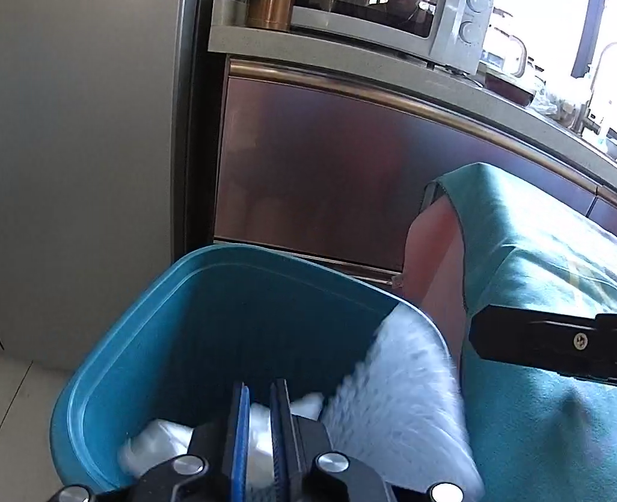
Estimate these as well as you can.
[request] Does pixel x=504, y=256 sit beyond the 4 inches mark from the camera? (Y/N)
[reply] Y
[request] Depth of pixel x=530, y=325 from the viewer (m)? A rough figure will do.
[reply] 0.10
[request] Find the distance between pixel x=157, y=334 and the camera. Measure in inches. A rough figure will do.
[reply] 9
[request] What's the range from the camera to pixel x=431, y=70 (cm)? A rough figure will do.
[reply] 48
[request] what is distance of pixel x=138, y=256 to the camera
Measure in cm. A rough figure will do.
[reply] 55
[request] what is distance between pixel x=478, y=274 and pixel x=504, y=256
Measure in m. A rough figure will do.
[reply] 0.03
